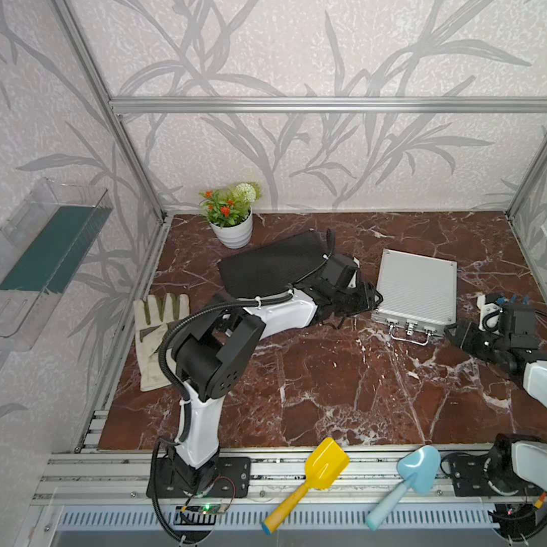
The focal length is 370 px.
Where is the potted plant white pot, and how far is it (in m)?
(228, 210), 1.029 m
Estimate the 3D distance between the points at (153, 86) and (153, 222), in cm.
47.8
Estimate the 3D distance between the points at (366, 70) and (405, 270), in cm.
52.4
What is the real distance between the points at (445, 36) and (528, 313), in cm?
64.2
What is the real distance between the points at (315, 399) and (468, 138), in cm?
82.0
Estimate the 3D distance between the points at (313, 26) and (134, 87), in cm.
47.7
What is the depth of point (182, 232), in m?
1.181
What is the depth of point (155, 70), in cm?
91.2
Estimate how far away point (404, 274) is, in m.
0.995
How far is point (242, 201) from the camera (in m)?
1.071
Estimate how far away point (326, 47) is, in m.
0.873
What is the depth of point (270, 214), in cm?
124.3
